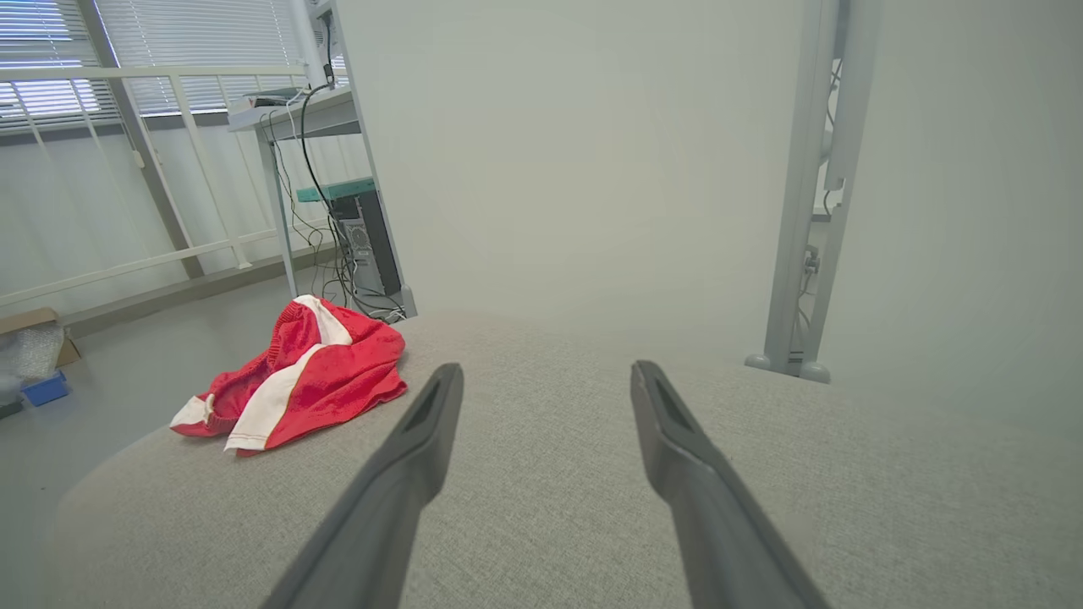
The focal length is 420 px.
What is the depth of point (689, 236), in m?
0.64
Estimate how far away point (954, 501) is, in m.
0.22
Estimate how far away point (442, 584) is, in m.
0.21
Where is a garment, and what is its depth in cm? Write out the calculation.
Position in the image: (321, 375)
Endpoints: (238, 451), (375, 320)
Apparent span = √((375 − 238)² + (451 − 320)²) = 190 px
Real span ≈ 18.4 cm
Depth = focal length × real span ÷ apparent span = 420 × 18.4 ÷ 190 = 40.7 cm
